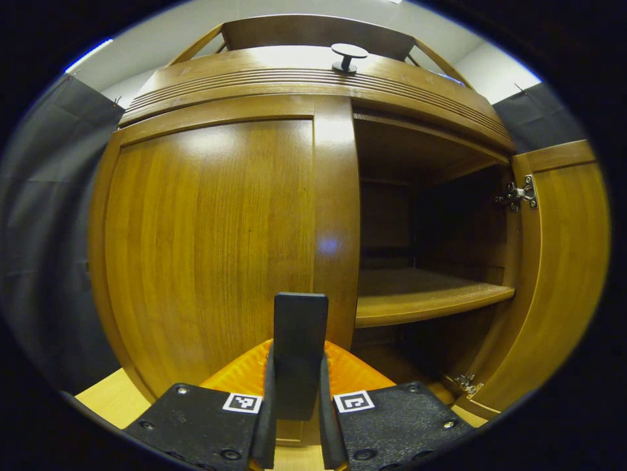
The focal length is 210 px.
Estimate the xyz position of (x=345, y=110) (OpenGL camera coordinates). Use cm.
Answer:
(3.0, 12.2, -15.0)

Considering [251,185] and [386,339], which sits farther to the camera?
[386,339]

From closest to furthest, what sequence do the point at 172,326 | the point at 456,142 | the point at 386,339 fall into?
the point at 172,326
the point at 456,142
the point at 386,339

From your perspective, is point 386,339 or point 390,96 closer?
point 390,96

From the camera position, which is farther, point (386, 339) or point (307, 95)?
point (386, 339)

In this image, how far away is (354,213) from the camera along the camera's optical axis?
0.149 meters

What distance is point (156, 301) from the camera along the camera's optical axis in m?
0.140

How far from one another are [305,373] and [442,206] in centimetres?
44.0

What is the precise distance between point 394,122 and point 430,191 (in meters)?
0.321

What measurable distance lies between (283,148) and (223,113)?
75 millimetres

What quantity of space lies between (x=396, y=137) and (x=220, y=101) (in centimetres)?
20.0

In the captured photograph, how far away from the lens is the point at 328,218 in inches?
5.90

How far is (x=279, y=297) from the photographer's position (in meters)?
0.110

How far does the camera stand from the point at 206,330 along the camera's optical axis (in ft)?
0.471

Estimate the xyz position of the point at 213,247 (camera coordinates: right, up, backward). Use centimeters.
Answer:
(-7.6, -1.0, -14.6)

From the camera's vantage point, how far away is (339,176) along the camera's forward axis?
0.489 feet

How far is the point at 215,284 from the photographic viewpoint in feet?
0.477

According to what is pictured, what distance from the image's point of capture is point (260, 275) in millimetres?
149

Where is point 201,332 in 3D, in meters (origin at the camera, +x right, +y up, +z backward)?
(-0.095, -0.095, -0.143)

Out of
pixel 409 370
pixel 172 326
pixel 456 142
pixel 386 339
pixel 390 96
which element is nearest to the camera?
pixel 172 326

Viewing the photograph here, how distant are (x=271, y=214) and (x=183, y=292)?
104mm

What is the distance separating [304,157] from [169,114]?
159 mm

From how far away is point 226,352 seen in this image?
143 mm
